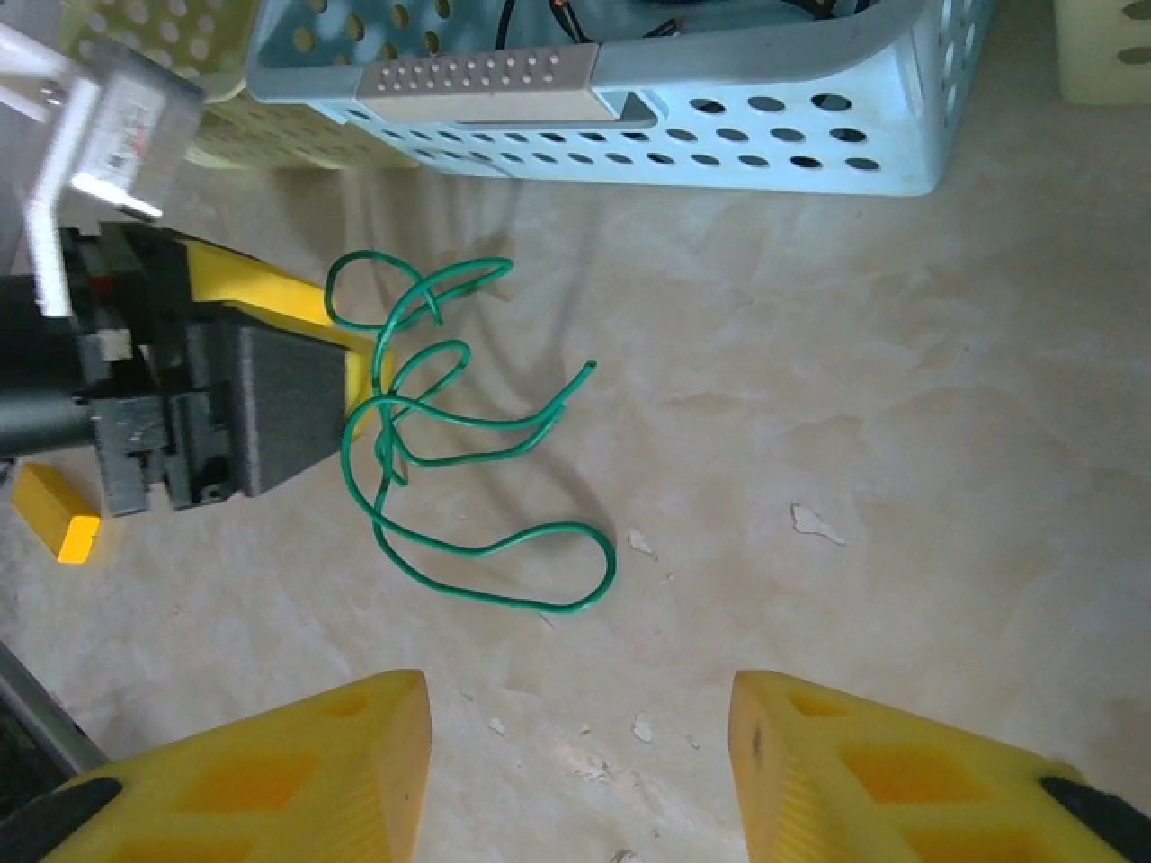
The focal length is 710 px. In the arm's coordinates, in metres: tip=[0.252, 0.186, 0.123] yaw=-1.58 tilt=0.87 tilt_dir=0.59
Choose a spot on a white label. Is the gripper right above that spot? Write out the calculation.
White label: at (112, 126)
Where the gripper would land: (818, 656)
Gap right in the picture: about -0.140 m
Gap up in the picture: about 0.140 m
Picture right, in the arm's axes = (cos(yaw), sin(yaw)) = (cos(-1.58), sin(-1.58)) = (-0.009, -1.000)
Picture up, in the arm's axes = (-sin(yaw), cos(yaw)) = (1.000, -0.009)
Move = gap right * picture right + gap up * picture up = -0.140 * (-0.009, -1.000) + 0.140 * (1.000, -0.009) = (0.141, 0.139) m
New position = tip + move = (0.252, 0.186) + (0.141, 0.139) = (0.393, 0.325) m
Length of the move = sqrt(0.141^2 + 0.139^2) = 0.198 m
Lined up (within 0.02 m)? 0.198 >= 0.02, so no
